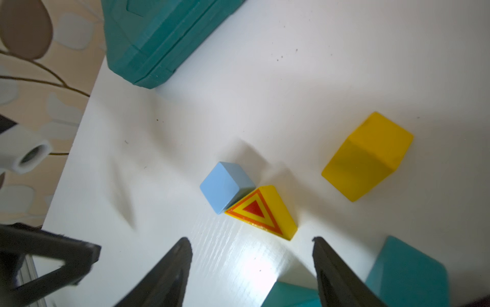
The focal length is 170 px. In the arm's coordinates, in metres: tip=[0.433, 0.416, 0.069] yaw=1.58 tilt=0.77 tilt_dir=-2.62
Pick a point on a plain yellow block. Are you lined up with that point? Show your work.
Plain yellow block: at (368, 156)
Where the gripper would land if lowered vertically: (265, 237)
Gap right in the picture ≈ 0.063 m
Gap up in the picture ≈ 0.048 m
Picture right, in the arm's axes = (cos(yaw), sin(yaw)) = (cos(1.58), sin(1.58)) = (-0.009, 1.000)
Picture up, in the arm's axes = (-sin(yaw), cos(yaw)) = (-1.000, -0.009)
Move = gap right × picture right + gap up × picture up = 0.063 × (-0.009, 1.000) + 0.048 × (-1.000, -0.009) = (-0.049, 0.063) m
New position = tip + move = (0.433, 0.416) + (-0.049, 0.063) = (0.384, 0.479) m
Length of the move = √((-0.049)² + 0.063²) = 0.080 m
Lined up (within 0.02 m)? 0.080 ≥ 0.02, so no
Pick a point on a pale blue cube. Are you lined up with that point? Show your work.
Pale blue cube: at (225, 186)
Where the gripper would land if lowered vertically: (265, 237)
Gap right in the picture ≈ -0.034 m
Gap up in the picture ≈ 0.031 m
Picture right, in the arm's axes = (cos(yaw), sin(yaw)) = (cos(1.58), sin(1.58)) = (-0.009, 1.000)
Picture up, in the arm's axes = (-sin(yaw), cos(yaw)) = (-1.000, -0.009)
Move = gap right × picture right + gap up × picture up = -0.034 × (-0.009, 1.000) + 0.031 × (-1.000, -0.009) = (-0.031, -0.034) m
New position = tip + move = (0.433, 0.416) + (-0.031, -0.034) = (0.402, 0.382) m
Length of the move = √((-0.031)² + (-0.034)²) = 0.046 m
Lined up (within 0.02 m)? 0.046 ≥ 0.02, so no
